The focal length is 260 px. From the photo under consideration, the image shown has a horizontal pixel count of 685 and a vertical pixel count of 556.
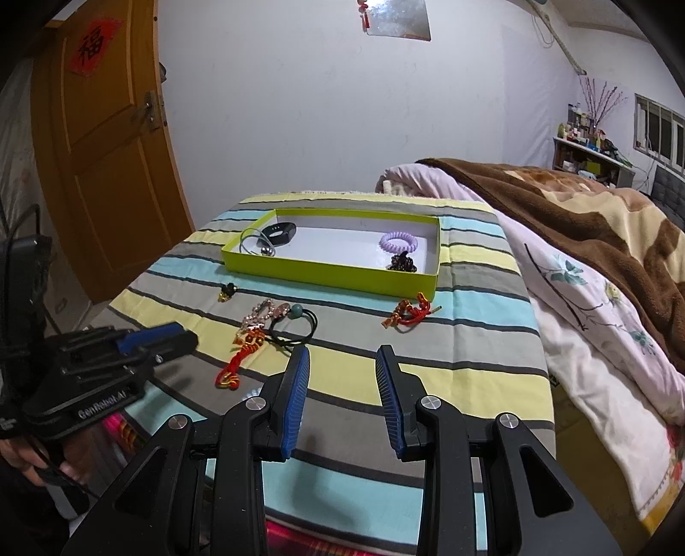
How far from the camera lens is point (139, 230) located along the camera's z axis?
1006 millimetres

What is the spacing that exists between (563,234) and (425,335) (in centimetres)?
56.7

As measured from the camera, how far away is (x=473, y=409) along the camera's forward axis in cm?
16.6

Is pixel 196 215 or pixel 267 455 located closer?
pixel 267 455

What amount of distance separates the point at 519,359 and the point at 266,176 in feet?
4.698

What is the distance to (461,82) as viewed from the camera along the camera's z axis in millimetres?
1126

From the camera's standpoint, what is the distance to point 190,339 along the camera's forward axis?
0.171 m

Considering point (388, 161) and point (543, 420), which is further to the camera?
point (388, 161)

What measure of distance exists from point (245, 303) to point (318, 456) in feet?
0.643

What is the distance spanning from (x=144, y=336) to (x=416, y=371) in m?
0.219

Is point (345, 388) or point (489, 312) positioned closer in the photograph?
point (345, 388)

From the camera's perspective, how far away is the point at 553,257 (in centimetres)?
37.4

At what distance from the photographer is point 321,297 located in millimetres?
290

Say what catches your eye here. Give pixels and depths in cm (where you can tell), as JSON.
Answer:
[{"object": "green tray", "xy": [334, 273], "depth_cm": 28.7}, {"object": "black band", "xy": [281, 233]}, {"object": "dark bead bracelet", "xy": [402, 262]}, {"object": "wire bangle", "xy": [253, 243]}]

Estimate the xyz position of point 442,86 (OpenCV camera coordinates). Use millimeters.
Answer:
(612, -1196, 1142)

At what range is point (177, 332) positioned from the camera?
0.167m

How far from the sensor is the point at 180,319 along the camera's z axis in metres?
0.278

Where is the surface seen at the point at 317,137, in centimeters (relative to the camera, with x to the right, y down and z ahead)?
(-12.4, -80.3, 124.7)
